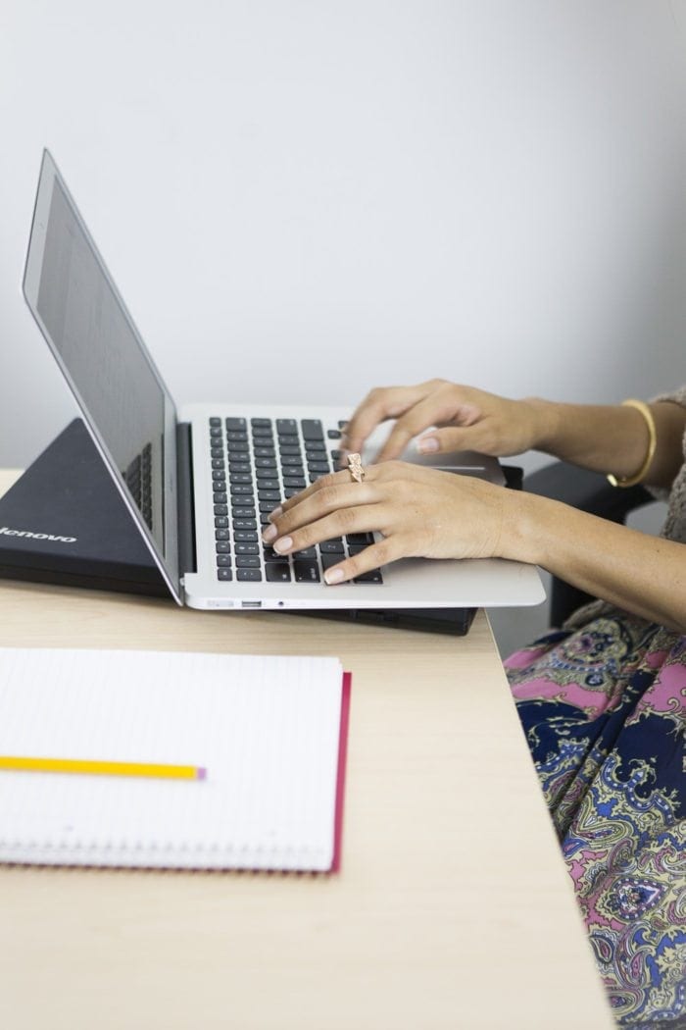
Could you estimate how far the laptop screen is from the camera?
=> about 106.2 cm
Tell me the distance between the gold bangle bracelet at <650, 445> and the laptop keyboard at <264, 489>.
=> about 35.0 cm
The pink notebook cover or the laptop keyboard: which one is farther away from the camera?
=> the laptop keyboard
